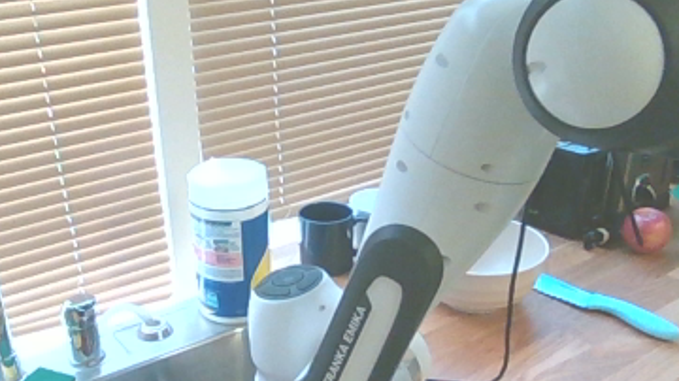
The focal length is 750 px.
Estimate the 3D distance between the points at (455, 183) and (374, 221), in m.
0.068
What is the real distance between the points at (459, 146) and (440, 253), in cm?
7.8
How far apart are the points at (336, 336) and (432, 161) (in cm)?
15.5
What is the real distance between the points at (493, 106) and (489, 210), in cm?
8.1
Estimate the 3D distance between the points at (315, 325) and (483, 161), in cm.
25.7
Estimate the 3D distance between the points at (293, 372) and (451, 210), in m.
0.263
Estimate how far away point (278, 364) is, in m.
0.718
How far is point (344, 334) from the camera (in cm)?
57.5
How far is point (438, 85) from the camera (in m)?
0.512
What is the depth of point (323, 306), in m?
0.696
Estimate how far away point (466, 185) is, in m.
0.524
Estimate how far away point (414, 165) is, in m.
0.540
